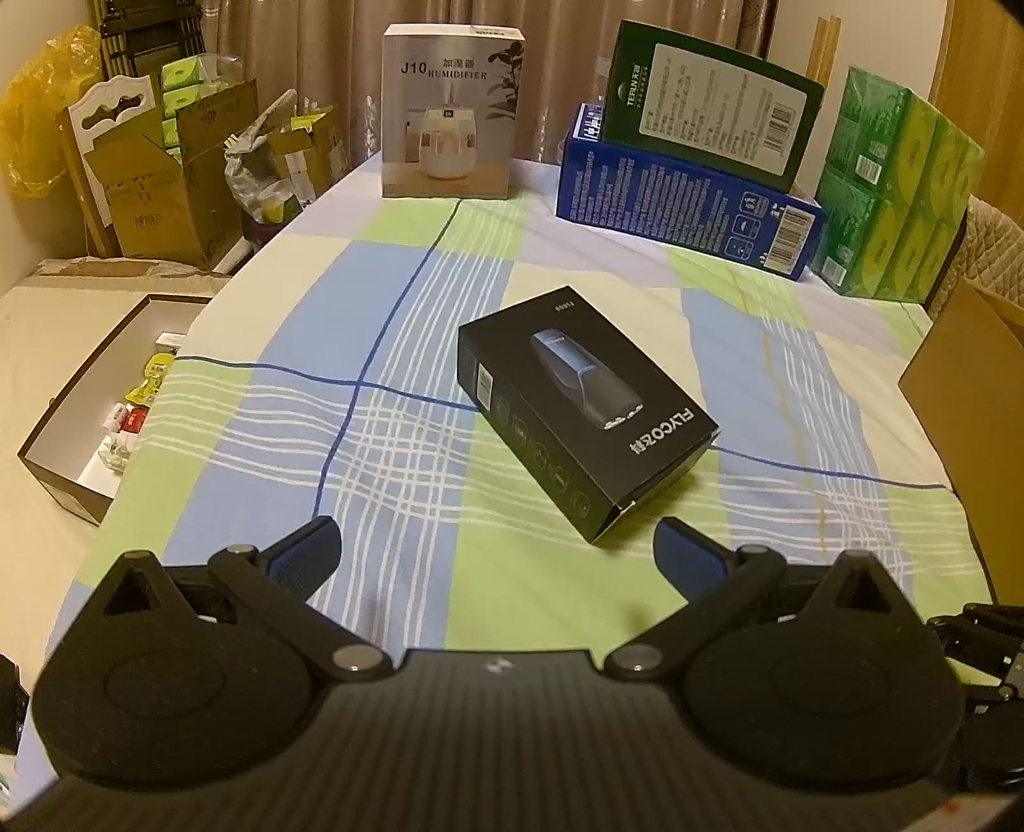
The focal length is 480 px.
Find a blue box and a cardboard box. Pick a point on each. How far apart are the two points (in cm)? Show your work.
Blue box: at (609, 186), depth ≈ 42.1 cm
Cardboard box: at (602, 429), depth ≈ 21.7 cm
Offset across the image ≈ 23.1 cm
Depth offset = 42.1 - 21.7 = 20.4 cm
Total distance = √(offset across the image² + depth offset²) = √(23.1² + 20.4²) = 30.8 cm
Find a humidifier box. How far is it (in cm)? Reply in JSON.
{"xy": [449, 88], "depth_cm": 38.1}
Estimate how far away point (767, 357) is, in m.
0.335
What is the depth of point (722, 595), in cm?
7.5
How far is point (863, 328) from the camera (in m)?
0.398
